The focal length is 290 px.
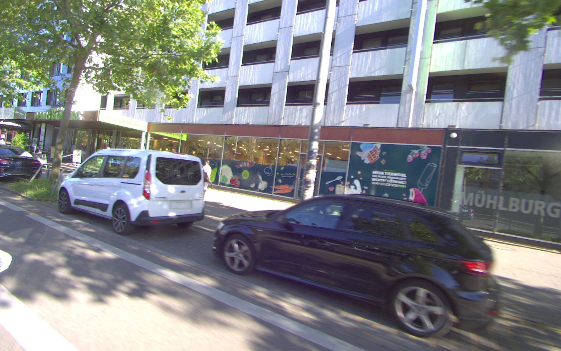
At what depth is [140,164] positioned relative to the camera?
19.2ft

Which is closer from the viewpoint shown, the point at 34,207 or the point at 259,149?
the point at 34,207

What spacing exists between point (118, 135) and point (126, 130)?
2.12m

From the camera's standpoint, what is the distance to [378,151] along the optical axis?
12869 mm

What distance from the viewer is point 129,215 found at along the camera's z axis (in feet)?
19.4

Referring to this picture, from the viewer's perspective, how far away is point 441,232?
3285 mm

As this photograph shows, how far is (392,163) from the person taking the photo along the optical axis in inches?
494

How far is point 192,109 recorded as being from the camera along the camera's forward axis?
22391 mm

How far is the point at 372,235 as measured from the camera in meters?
3.55

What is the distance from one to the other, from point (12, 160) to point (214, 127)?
9708mm

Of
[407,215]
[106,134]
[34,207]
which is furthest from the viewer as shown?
[106,134]

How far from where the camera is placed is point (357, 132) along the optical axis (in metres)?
13.4

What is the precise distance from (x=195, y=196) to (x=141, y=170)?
129 centimetres

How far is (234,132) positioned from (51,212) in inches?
430

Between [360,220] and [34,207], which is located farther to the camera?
[34,207]

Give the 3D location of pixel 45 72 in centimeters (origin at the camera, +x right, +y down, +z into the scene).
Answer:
(-910, -411, 1111)

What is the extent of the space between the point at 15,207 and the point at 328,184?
11.3 meters

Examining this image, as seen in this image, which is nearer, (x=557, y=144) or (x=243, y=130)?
(x=557, y=144)

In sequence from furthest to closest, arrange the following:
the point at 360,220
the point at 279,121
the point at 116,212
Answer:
the point at 279,121 > the point at 116,212 > the point at 360,220

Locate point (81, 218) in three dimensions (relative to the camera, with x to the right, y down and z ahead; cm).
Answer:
(-509, 85, 731)

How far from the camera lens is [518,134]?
1038 cm

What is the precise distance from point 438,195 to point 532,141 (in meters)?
3.47

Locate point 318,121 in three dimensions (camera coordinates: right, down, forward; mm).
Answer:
(1217, -1981, 9594)
